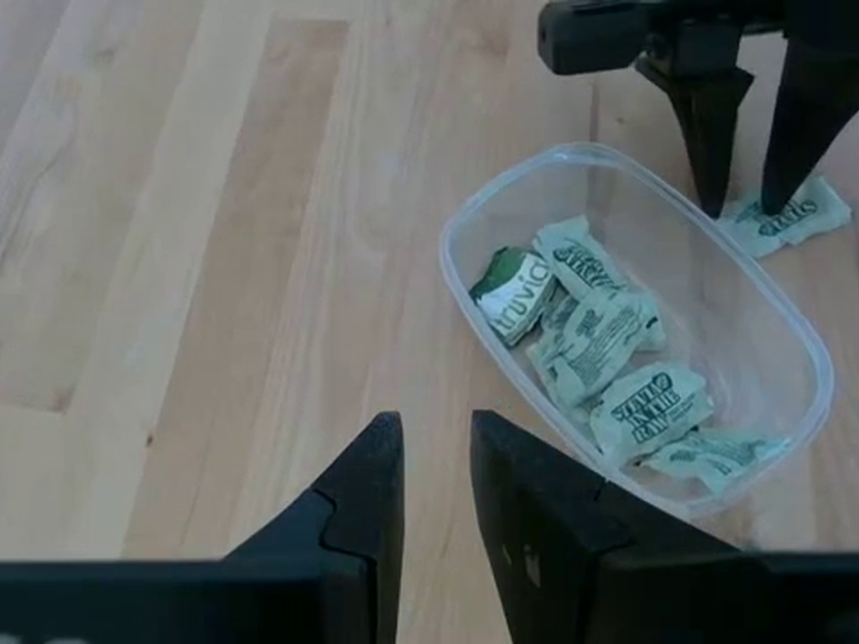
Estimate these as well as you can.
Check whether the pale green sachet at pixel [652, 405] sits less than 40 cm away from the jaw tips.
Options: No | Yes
Yes
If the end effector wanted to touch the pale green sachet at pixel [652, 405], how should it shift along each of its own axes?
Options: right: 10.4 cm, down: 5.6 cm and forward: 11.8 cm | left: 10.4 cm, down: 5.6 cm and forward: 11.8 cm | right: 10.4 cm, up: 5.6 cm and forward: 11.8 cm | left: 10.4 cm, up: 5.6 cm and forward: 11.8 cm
right: 10.4 cm, down: 5.6 cm and forward: 11.8 cm
